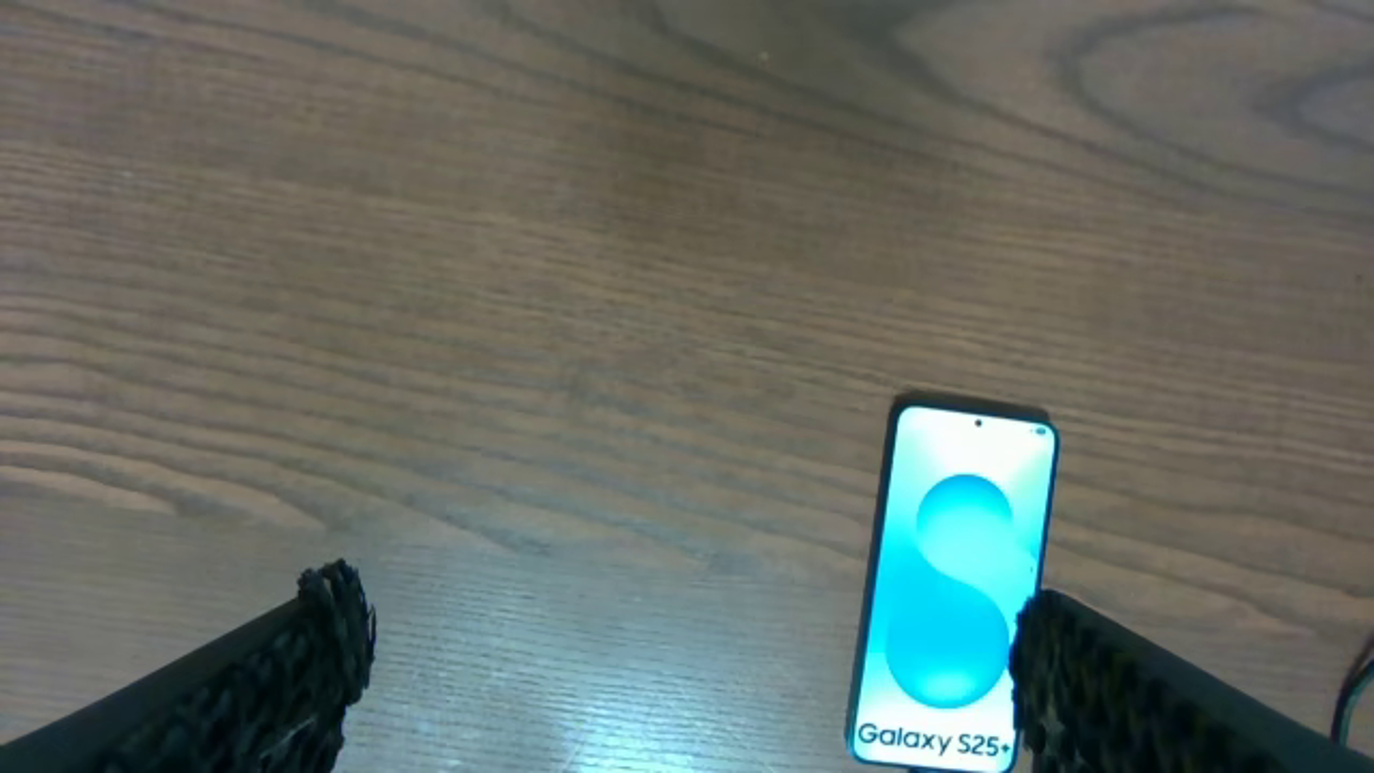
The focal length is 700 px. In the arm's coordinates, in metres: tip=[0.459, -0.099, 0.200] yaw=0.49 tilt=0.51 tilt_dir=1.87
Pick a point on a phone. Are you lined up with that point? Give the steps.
Phone: at (971, 458)
Spot straight below the gripper: (639, 484)
Offset right in the image ≈ 0.144 m
Offset up in the image ≈ 0.011 m
Image right, in the arm's axes = (cos(yaw), sin(yaw)) = (cos(0.49), sin(0.49)) = (0.882, 0.471)
Image up, in the arm's axes = (-sin(yaw), cos(yaw)) = (-0.471, 0.882)
Move = offset right × image right + offset up × image up = 0.144 × (0.882, 0.471) + 0.011 × (-0.471, 0.882) = (0.122, 0.078) m
New position = tip + move = (0.459, -0.099) + (0.122, 0.078) = (0.581, -0.021) m
Length of the move = √(0.122² + 0.078²) = 0.145 m
Lined up (within 0.02 m)? 0.145 ≥ 0.02, so no
